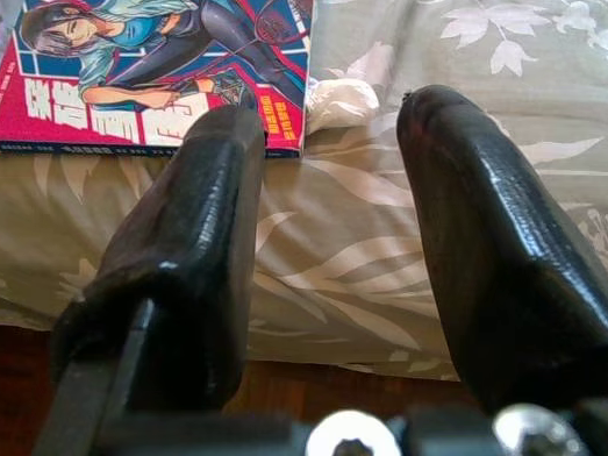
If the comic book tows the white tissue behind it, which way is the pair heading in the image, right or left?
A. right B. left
B
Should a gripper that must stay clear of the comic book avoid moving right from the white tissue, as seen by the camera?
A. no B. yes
A
